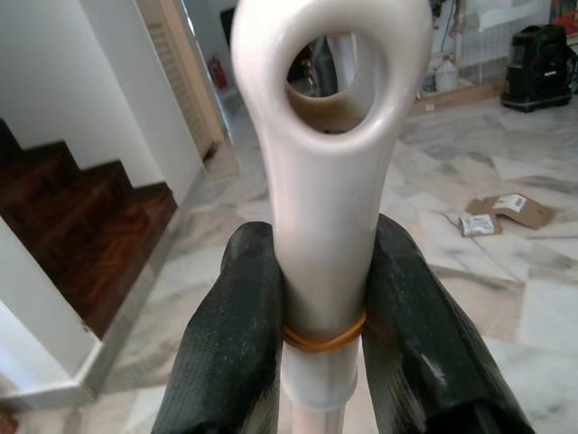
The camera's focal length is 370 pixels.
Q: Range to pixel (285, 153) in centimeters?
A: 6.0 cm.
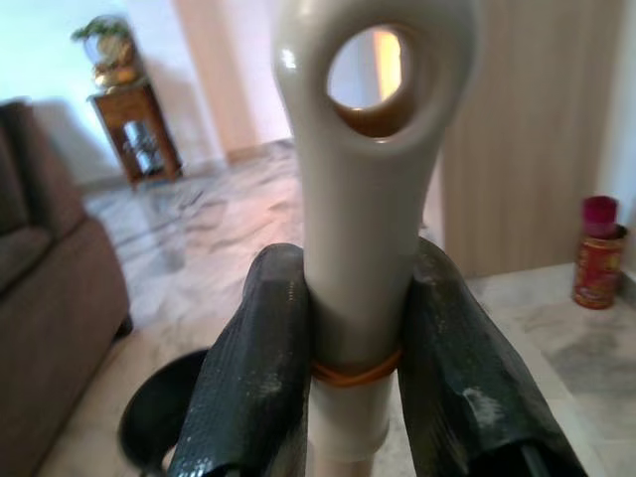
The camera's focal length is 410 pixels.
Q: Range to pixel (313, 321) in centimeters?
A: 7.7 cm.
